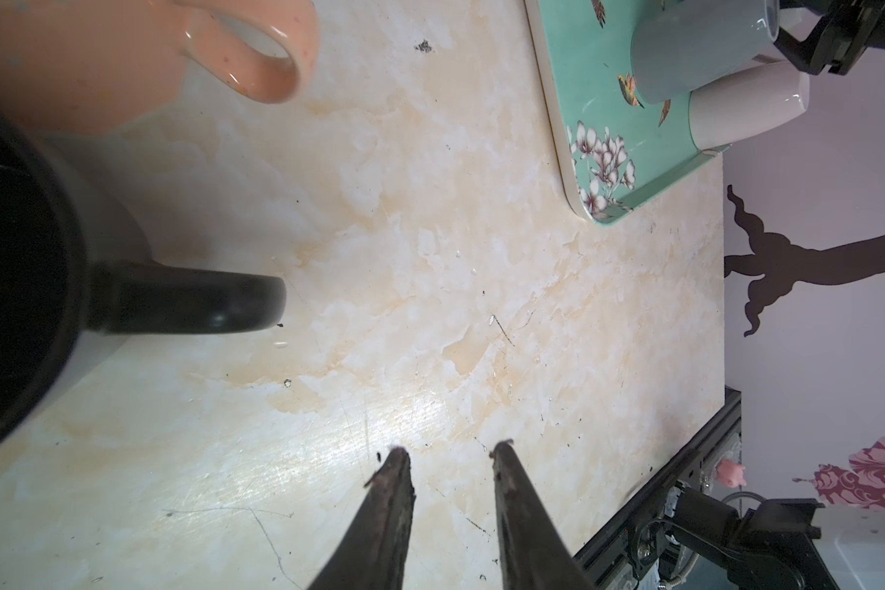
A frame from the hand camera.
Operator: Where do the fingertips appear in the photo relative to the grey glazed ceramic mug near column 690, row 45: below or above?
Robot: Below.
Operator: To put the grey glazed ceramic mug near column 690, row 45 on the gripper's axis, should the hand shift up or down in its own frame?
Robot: Up.
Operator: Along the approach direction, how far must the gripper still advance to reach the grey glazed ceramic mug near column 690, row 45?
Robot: About 326 mm.
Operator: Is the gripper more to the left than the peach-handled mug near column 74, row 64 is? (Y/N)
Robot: N.
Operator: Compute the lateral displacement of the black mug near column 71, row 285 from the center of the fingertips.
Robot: 75 mm to the left.
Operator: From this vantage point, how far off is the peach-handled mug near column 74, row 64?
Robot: About 79 mm.
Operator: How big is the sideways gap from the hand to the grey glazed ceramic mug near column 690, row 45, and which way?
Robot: 246 mm to the right.
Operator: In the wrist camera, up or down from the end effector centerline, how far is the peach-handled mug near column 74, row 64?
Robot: 96 mm up.
